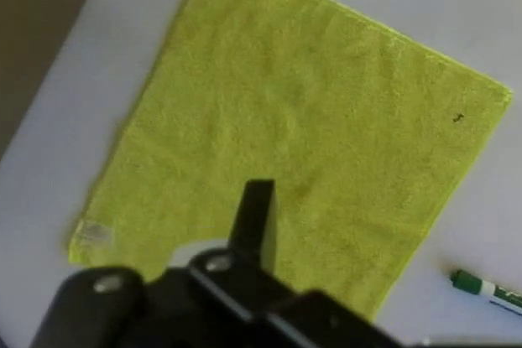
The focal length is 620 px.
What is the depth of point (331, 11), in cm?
57.6
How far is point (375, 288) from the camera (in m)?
0.599
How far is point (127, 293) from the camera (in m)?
0.105
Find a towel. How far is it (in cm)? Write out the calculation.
Pixel: (323, 115)
Opposite edges: (138, 99), (425, 237)
Size in the image = √((425 − 138)² + (237 − 99)²) = 318 px
Actual size ≈ 31.6 cm
Distance from the camera = focal length × actual size / size in the image = 620 × 31.6 / 318 = 61.6 cm
